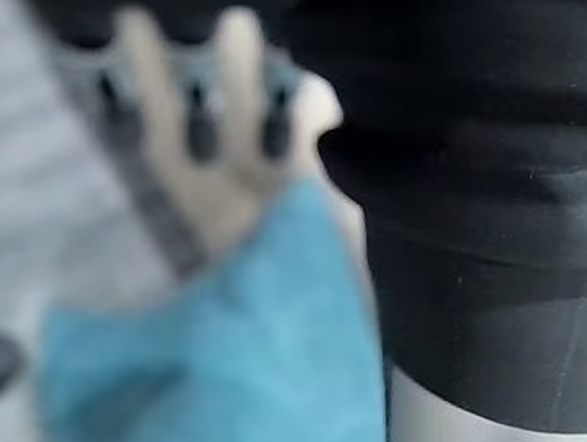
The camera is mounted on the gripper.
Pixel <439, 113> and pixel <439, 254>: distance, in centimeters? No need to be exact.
Around 2 centimeters.
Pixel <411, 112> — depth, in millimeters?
Around 71 millimeters.
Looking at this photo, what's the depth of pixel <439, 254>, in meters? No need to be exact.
Around 0.08 meters.
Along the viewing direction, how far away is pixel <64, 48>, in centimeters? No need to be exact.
Around 10 centimeters.
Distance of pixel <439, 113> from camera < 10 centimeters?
Yes.
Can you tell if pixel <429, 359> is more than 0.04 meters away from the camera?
Yes.
